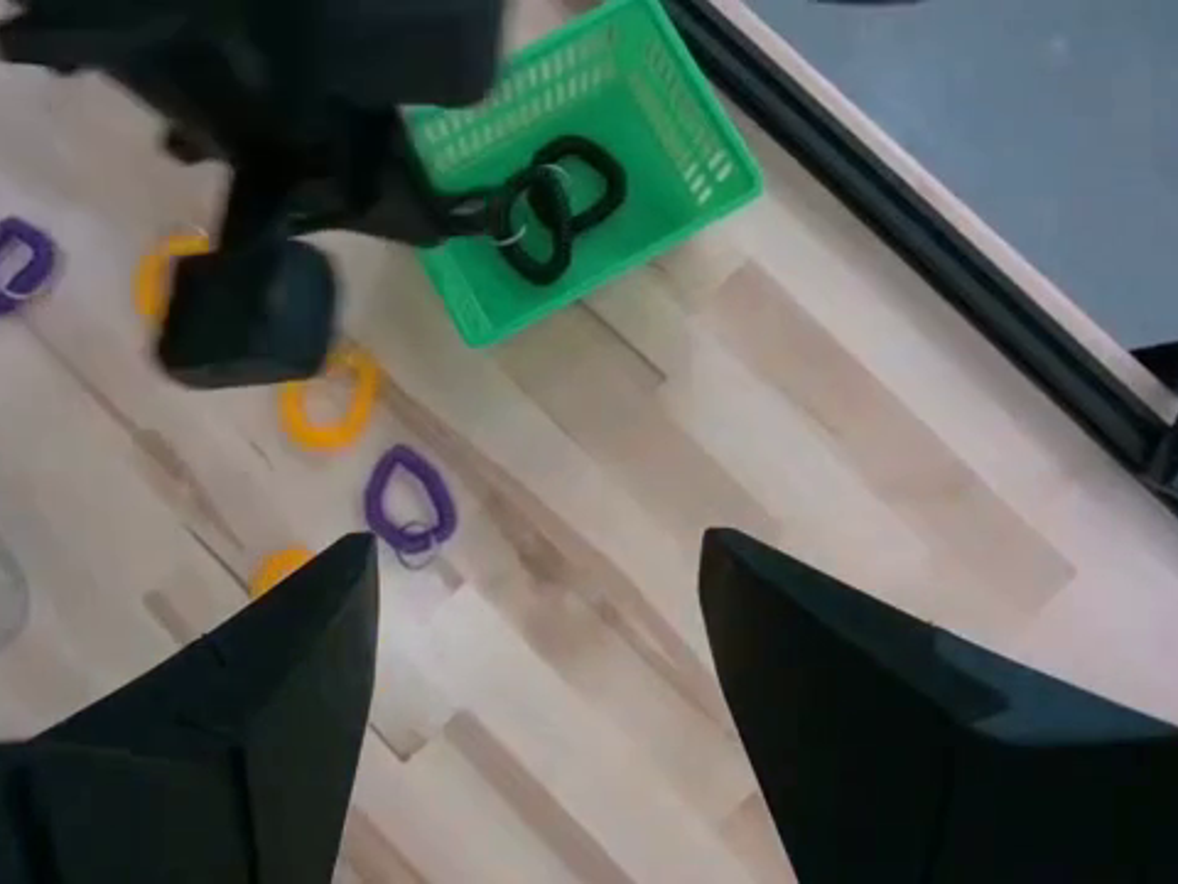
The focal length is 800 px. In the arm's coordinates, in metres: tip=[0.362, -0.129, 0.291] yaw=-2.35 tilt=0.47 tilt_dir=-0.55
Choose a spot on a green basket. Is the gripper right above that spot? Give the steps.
Green basket: at (607, 84)
Spot straight below the gripper: (568, 533)
Gap right in the image: about 0.021 m
Gap up in the image: about 0.232 m
Image right, in the arm's axes = (cos(yaw), sin(yaw)) = (cos(-2.35), sin(-2.35)) = (-0.703, -0.711)
Image up, in the arm's axes = (-sin(yaw), cos(yaw)) = (0.711, -0.703)
Move = gap right * image right + gap up * image up = 0.021 * (-0.703, -0.711) + 0.232 * (0.711, -0.703) = (0.150, -0.178) m
New position = tip + move = (0.362, -0.129) + (0.150, -0.178) = (0.512, -0.307) m
Distance to move = sqrt(0.150^2 + (-0.178)^2) = 0.233 m
Lined up (within 0.02 m)? 0.233 >= 0.02, so no
